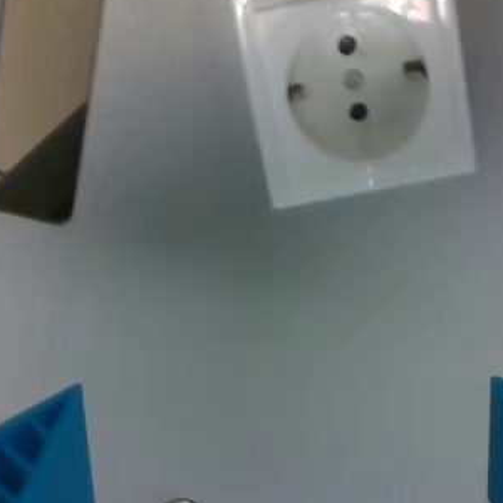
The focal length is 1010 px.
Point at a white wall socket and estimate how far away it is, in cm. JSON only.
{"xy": [352, 56], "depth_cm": 29.5}
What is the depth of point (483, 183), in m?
0.34
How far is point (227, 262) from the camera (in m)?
0.35
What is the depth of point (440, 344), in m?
0.37
